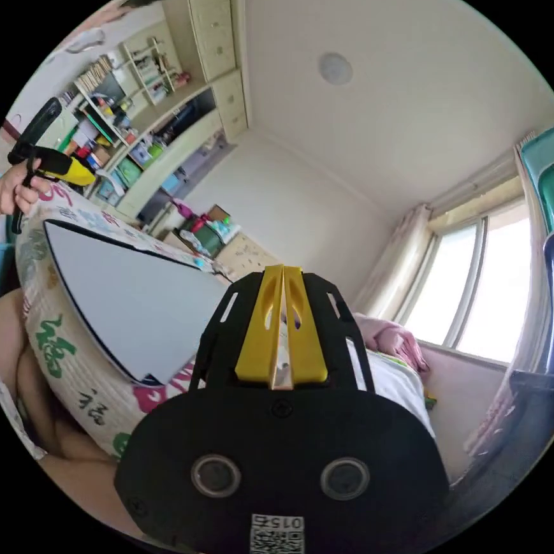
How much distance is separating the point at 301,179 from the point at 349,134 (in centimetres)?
128.3

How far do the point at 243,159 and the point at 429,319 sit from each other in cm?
421.1

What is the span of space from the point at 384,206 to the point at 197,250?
3574mm

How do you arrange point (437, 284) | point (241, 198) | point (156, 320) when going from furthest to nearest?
1. point (241, 198)
2. point (437, 284)
3. point (156, 320)

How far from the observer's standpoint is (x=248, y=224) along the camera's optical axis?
3.124 meters

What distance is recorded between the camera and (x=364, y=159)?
8.104 ft

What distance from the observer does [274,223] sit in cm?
314.5

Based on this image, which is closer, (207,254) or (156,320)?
(156,320)

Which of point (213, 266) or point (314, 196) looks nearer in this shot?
point (213, 266)

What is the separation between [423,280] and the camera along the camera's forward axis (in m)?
2.239

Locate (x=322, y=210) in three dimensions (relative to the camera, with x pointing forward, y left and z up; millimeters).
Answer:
(3201, -852, 1259)

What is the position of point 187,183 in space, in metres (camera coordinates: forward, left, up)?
(3.123, 1.824, 1.863)

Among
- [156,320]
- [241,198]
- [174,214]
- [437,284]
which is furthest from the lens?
[241,198]

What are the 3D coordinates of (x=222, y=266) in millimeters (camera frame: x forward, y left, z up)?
(2474, 761, 141)

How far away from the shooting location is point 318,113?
215.4cm

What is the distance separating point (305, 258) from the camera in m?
3.118

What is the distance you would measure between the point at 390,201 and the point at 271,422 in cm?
388.9

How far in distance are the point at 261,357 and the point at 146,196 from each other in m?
3.679

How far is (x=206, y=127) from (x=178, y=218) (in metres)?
1.782

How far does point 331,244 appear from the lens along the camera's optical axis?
10.354 ft

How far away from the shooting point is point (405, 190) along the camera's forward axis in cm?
242.1

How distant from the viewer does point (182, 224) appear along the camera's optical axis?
2.768 meters
